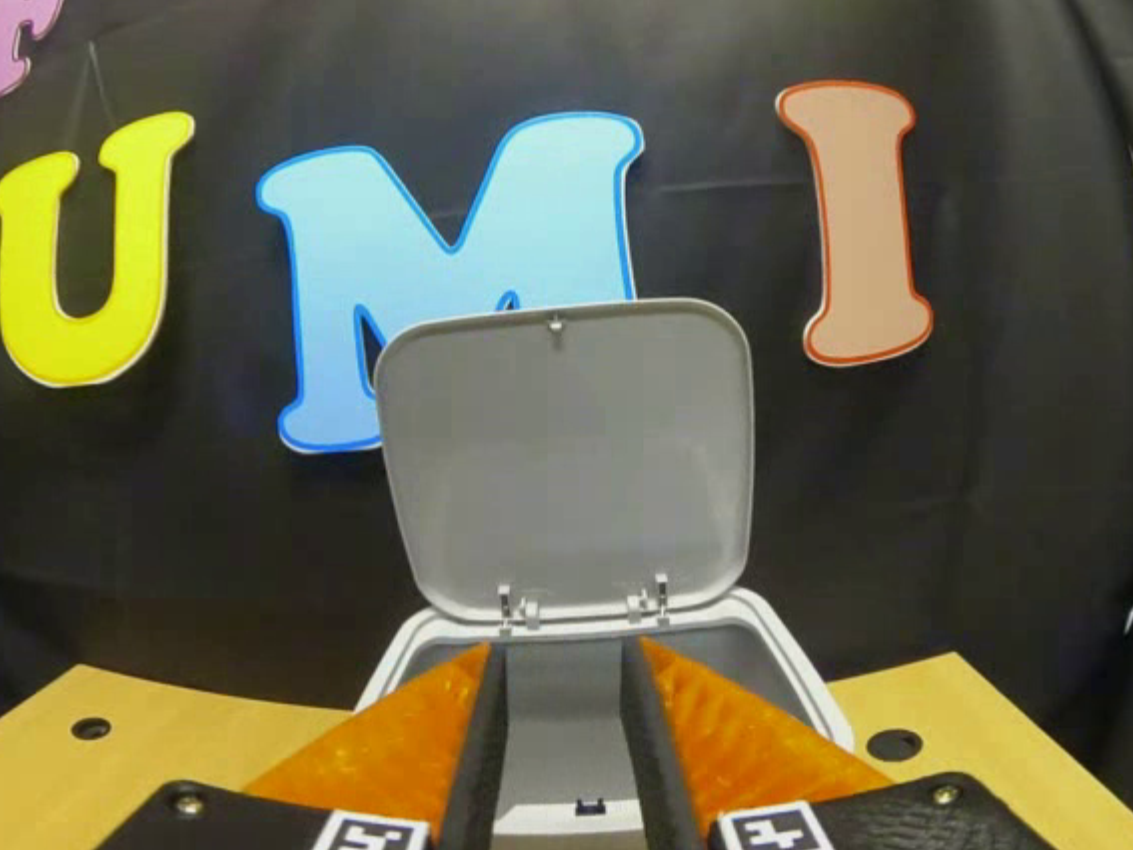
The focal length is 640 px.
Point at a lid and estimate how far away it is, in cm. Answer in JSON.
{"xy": [560, 411], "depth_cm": 31.3}
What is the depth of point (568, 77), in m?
0.505
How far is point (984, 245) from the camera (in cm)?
50.7
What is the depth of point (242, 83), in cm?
51.8
